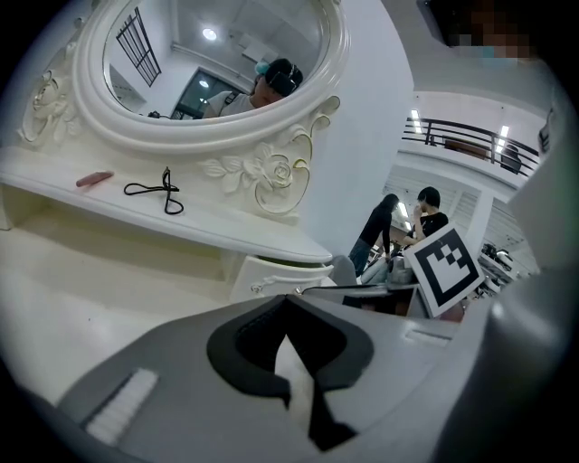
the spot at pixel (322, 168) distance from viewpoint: 13.6 inches
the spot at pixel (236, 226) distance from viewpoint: 7.0 inches
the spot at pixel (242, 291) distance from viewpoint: 6.6 inches
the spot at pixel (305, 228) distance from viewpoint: 16.1 inches
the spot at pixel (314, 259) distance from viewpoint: 8.3 inches
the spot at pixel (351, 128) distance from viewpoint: 13.1 inches
